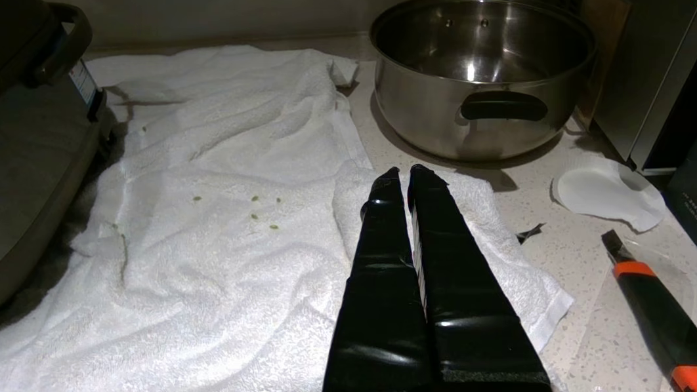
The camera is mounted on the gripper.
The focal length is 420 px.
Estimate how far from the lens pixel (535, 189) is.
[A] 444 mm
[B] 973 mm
[A] 444 mm
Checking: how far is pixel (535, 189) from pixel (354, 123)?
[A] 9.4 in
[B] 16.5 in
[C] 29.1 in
[A] 9.4 in
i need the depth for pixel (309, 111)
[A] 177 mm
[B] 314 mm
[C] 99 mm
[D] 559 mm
[D] 559 mm
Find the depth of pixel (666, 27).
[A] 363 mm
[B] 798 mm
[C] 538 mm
[A] 363 mm
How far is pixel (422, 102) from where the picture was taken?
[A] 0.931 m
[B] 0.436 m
[B] 0.436 m
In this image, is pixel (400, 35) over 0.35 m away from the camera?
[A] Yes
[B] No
[A] Yes
